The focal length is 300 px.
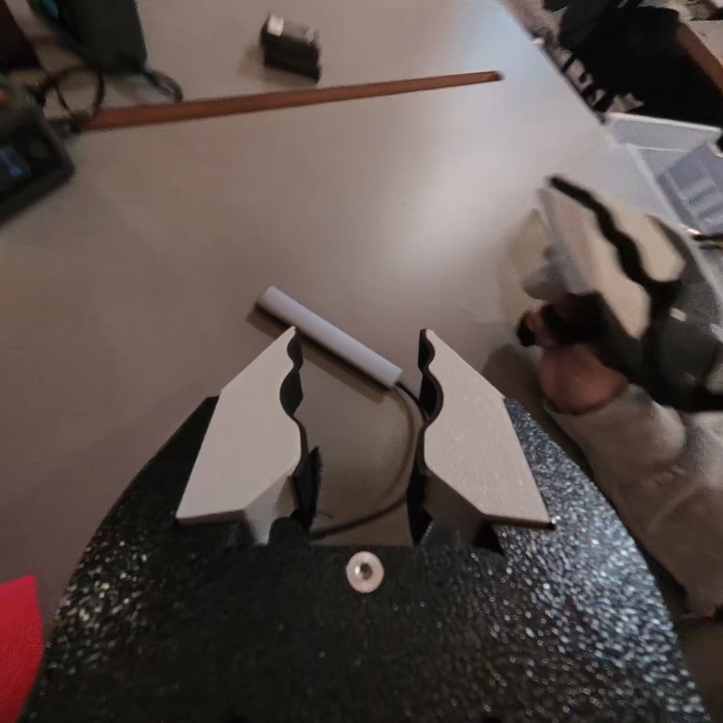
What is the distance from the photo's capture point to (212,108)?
27.3cm

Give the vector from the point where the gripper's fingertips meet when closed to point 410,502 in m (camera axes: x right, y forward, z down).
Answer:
(0.035, 0.068, 0.117)

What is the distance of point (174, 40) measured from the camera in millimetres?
282

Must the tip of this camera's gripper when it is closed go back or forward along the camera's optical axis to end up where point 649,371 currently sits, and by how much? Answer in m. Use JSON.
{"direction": "forward", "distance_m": 0.032}

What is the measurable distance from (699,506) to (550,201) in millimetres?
253

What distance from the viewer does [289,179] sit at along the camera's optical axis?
27.6 cm

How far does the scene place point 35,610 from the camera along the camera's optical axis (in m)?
0.15

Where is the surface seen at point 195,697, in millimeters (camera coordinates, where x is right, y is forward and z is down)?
(-21, 38, 42)

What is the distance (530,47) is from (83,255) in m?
0.73

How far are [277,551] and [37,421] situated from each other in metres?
0.21

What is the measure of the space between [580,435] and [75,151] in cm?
45.4

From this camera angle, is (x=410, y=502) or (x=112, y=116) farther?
(x=112, y=116)

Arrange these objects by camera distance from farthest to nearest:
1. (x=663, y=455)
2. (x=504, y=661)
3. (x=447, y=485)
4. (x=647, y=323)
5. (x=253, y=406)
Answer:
(x=663, y=455), (x=647, y=323), (x=253, y=406), (x=447, y=485), (x=504, y=661)

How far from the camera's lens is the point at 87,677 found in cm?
4.2

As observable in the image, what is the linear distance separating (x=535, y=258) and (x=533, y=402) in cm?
17.5

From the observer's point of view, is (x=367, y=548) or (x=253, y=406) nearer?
(x=367, y=548)

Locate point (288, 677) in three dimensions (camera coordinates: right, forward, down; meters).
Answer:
(-0.010, 0.040, 0.041)

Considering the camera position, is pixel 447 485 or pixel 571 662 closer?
pixel 571 662

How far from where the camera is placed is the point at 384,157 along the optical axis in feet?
1.06

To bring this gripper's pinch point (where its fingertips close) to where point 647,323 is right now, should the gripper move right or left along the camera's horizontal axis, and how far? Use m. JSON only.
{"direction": "right", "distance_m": 0.172}

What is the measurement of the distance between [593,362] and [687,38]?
5.423 feet

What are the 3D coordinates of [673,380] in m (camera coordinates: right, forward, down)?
(0.191, 0.185, 0.012)

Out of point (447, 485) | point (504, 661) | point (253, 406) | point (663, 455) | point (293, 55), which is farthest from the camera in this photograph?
point (293, 55)

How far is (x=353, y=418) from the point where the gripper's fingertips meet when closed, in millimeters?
95

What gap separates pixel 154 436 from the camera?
186mm

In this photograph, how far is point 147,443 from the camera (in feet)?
0.60

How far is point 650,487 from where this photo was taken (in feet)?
0.78
